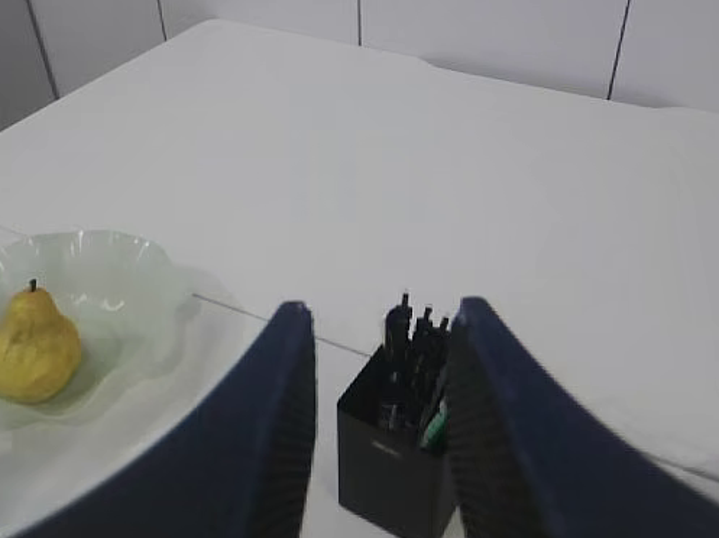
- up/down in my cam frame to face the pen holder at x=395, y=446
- Camera frame says down.
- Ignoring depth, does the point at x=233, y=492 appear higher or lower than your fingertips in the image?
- The point at x=233, y=492 is lower in the image.
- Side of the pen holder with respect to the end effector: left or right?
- Looks like right.
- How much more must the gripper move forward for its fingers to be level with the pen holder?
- 9 inches in the pointing direction.
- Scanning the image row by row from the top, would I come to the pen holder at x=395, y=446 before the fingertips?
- No.
